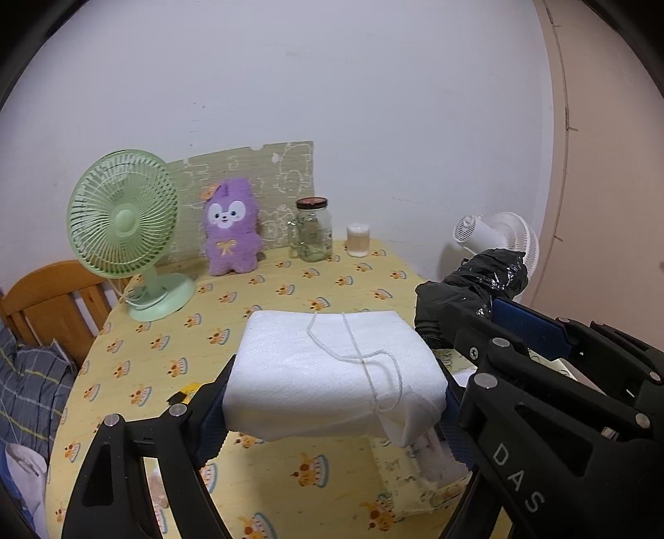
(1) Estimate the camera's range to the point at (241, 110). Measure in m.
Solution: The range from the camera to the point at (241, 110) is 0.466 m.
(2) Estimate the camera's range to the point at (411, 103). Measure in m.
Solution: The range from the camera to the point at (411, 103) is 0.549 m.
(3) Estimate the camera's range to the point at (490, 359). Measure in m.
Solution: The range from the camera to the point at (490, 359) is 0.069 m.
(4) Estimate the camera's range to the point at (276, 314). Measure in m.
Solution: The range from the camera to the point at (276, 314) is 0.120 m.
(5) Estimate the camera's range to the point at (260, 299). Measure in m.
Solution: The range from the camera to the point at (260, 299) is 0.466 m.
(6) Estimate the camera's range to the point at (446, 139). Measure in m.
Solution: The range from the camera to the point at (446, 139) is 0.625 m.
